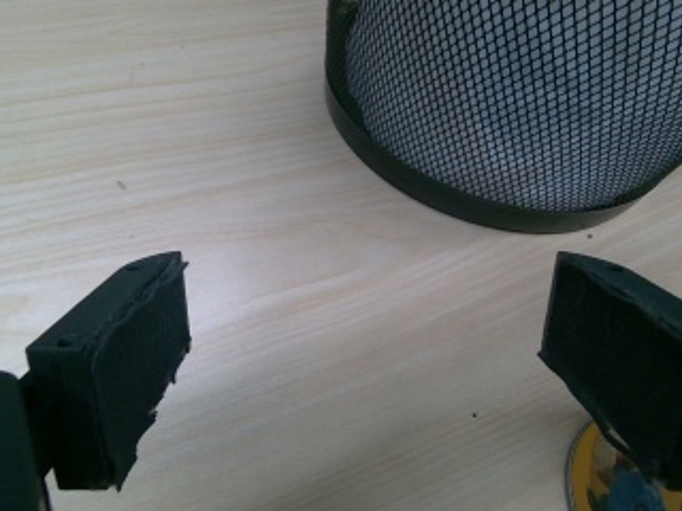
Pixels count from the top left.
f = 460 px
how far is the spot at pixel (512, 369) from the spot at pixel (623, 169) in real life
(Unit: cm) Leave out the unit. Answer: 9.4
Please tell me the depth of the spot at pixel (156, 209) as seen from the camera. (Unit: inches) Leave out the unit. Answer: 7.8
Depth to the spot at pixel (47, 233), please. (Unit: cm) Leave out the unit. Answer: 18.3
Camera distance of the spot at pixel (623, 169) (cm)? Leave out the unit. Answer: 19.2
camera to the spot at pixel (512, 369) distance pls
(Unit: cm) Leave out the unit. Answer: 18.2
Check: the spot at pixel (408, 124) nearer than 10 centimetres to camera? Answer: Nope
